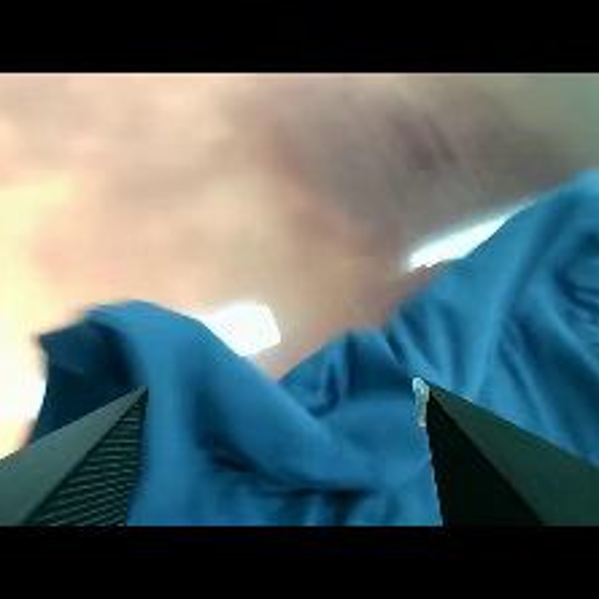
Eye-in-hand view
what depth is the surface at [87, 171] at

0.460 m

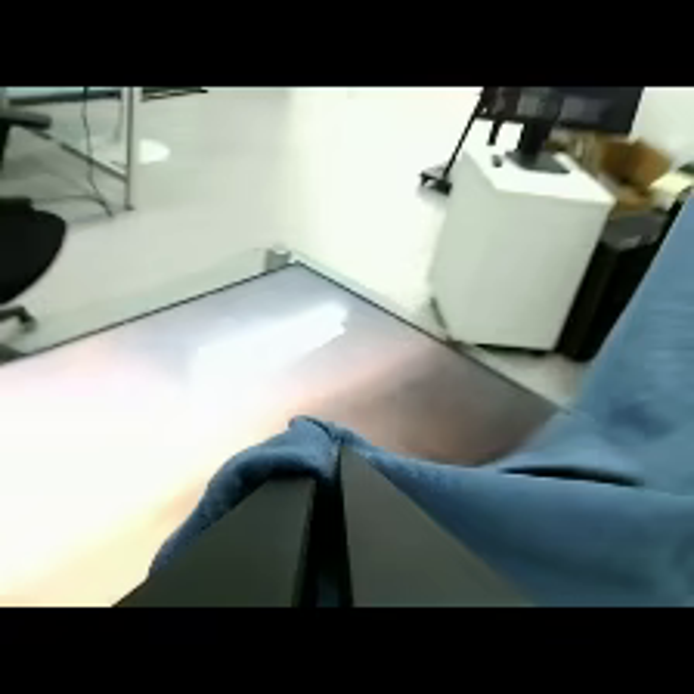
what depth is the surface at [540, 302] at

2.518 m

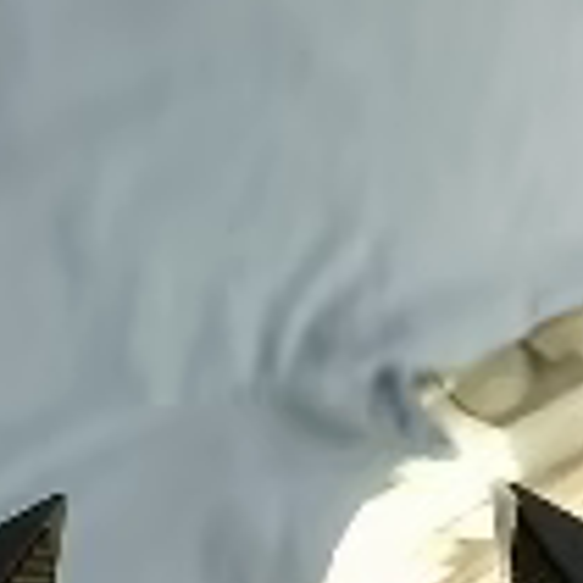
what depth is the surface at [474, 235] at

0.467 m

